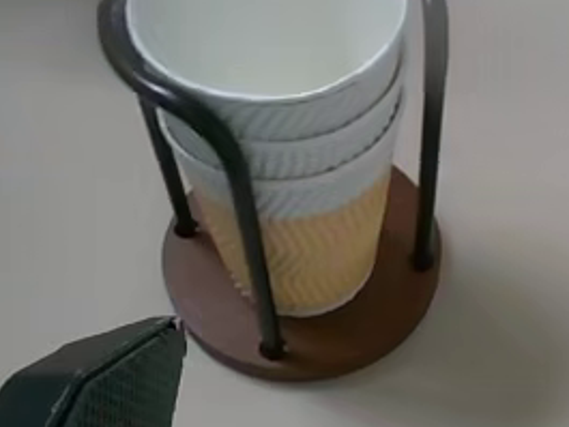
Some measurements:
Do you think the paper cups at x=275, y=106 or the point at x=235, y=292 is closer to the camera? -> The paper cups at x=275, y=106.
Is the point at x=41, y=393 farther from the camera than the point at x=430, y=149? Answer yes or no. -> No.
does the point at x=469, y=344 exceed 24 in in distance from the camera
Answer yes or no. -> No.
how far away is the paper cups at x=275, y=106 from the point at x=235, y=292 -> Approx. 4.6 in.
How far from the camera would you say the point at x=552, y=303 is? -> Approx. 12.0 in.
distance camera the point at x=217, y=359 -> Approx. 11.9 in.
